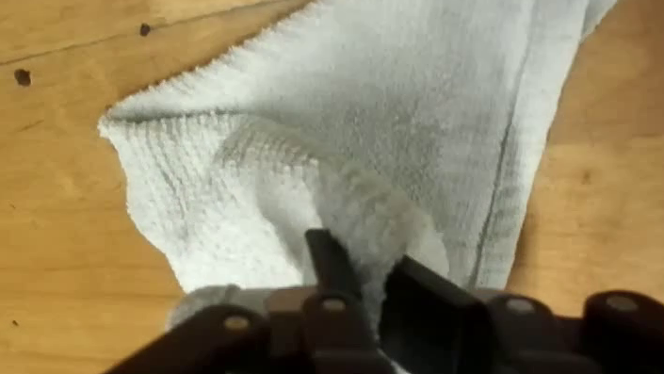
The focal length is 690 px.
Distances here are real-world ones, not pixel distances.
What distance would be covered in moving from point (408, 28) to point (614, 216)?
10.8 centimetres

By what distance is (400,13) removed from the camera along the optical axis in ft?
0.832

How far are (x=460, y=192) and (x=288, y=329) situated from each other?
164mm

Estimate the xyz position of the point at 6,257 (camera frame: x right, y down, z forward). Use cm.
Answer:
(-19.5, 4.3, 39.1)

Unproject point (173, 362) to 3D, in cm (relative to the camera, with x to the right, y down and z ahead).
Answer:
(-2.5, 2.8, 10.6)

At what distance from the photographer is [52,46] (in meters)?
0.307

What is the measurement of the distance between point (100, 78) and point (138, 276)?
0.116m

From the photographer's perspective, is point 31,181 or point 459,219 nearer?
point 459,219

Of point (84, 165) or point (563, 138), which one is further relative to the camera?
point (84, 165)

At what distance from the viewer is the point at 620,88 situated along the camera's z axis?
0.257m

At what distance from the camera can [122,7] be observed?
0.288 m

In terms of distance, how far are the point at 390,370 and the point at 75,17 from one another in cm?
25.2

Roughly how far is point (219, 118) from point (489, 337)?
0.194 meters

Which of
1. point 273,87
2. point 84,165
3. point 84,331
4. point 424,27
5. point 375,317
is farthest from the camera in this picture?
point 84,331

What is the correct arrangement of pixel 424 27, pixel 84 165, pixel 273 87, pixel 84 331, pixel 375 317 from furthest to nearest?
1. pixel 84 331
2. pixel 84 165
3. pixel 273 87
4. pixel 424 27
5. pixel 375 317

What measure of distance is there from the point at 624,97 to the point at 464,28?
6.1cm

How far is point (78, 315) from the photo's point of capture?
0.399 metres

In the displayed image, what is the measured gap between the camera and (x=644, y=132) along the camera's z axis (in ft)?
0.863

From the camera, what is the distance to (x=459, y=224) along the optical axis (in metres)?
0.286

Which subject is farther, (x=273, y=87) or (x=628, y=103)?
(x=273, y=87)

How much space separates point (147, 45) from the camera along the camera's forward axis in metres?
0.295

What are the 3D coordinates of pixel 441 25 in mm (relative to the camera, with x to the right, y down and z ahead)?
(38, -57, 252)

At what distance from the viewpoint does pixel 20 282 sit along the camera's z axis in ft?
1.307
